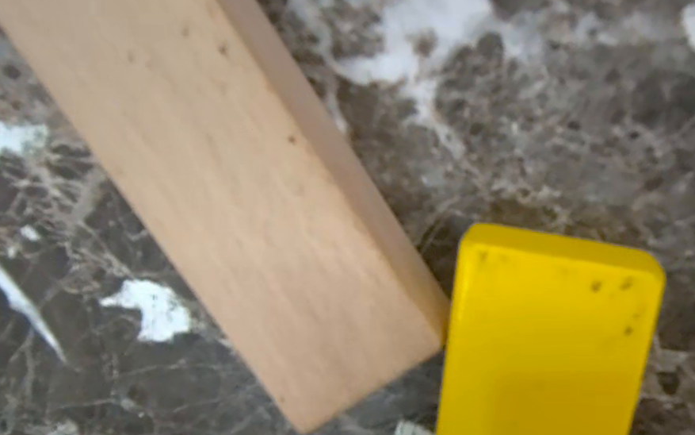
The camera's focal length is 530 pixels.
<question>What's the camera depth reading for the tan block located at (169,115)?
(A) 2.0 in
(B) 3.5 in
(C) 1.1 in
(D) 6.1 in</question>
<answer>B</answer>
<question>Find the difference in distance from the camera, the spot at (159,330) versus the spot at (91,107).</question>
<answer>0.8 in</answer>
<question>Is the distance from the camera to the spot at (198,209) greater than the distance to the spot at (103,244)?
(A) Yes
(B) No</question>
<answer>B</answer>
<question>What's the depth to the spot at (25,89)?
(A) 47.5 in
(B) 4.6 in
(C) 9.9 in
(D) 21.7 in</question>
<answer>B</answer>
<question>What's the distance to the spot at (631,337) from the camera position?
(A) 10.9 in
(B) 5.4 in
(C) 22.2 in
(D) 2.7 in</question>
<answer>D</answer>
